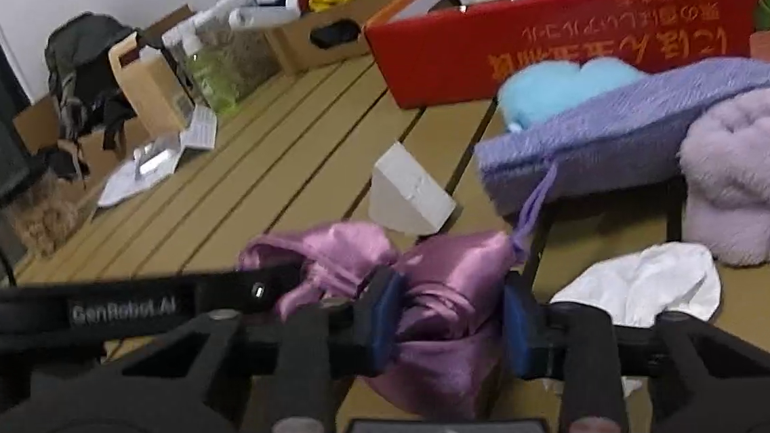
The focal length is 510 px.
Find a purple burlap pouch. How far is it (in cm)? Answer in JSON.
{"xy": [623, 137], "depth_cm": 16.9}
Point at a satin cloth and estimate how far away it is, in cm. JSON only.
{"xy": [449, 324], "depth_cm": 12.4}
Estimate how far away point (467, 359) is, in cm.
12.4
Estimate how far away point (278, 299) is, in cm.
16.6
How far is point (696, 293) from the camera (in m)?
0.145
